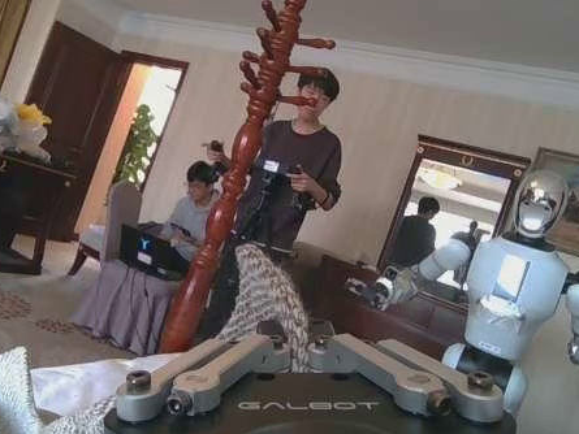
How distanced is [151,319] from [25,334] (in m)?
0.667

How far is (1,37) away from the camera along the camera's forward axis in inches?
197.10

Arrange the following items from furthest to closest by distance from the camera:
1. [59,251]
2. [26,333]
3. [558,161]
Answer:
[59,251] → [558,161] → [26,333]

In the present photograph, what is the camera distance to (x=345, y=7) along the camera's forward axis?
136.40 inches

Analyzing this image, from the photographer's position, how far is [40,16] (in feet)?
15.459

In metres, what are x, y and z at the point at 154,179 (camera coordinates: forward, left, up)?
(4.768, 1.281, 0.351)

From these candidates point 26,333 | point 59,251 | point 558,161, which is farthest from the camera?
point 59,251

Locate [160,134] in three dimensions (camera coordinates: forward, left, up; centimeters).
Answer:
(481.4, 123.2, 79.0)

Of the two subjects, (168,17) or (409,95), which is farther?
(168,17)

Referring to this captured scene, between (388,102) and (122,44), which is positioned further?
(122,44)

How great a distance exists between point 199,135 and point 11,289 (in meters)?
2.134

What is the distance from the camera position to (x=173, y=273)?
3055mm

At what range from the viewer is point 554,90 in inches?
133.62

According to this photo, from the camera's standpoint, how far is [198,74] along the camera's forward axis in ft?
15.553

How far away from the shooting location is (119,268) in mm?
2940

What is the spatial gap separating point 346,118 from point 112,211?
1.956 m

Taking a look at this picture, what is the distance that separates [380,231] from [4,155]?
2.595m

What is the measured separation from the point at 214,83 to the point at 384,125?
168.9 centimetres

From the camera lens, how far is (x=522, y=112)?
3.454 meters

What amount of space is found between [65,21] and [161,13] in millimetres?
916

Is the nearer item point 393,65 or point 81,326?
point 81,326

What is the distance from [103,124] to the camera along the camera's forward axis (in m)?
5.193

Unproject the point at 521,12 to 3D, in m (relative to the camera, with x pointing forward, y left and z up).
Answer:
(2.803, -1.258, 1.117)
